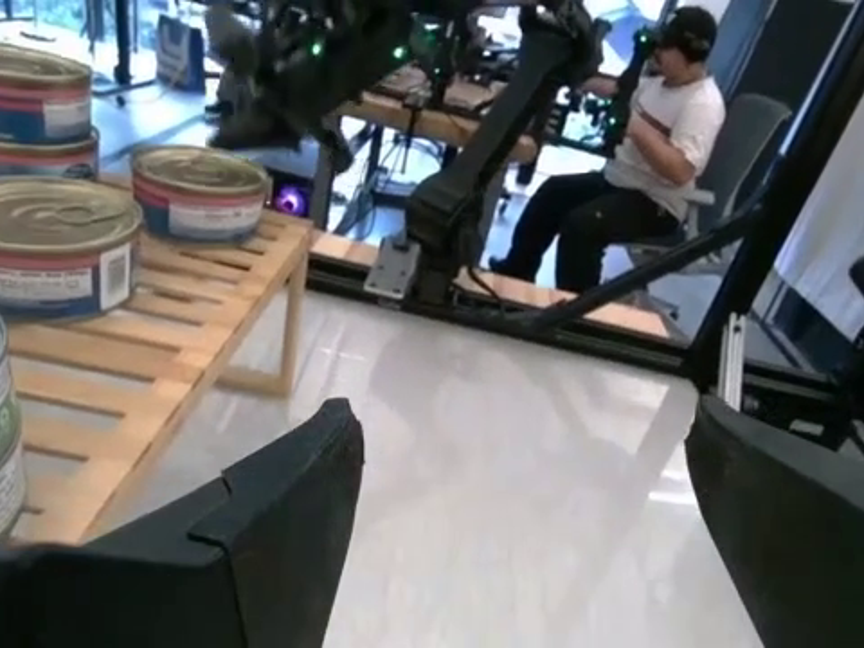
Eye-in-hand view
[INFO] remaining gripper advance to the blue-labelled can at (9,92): 0.26 m
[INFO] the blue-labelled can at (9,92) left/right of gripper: left
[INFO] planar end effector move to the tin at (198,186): 0.19 m left and 0.02 m up
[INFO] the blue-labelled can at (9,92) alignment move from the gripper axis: 0.28 m left and 0.07 m up
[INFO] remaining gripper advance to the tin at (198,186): 0.28 m
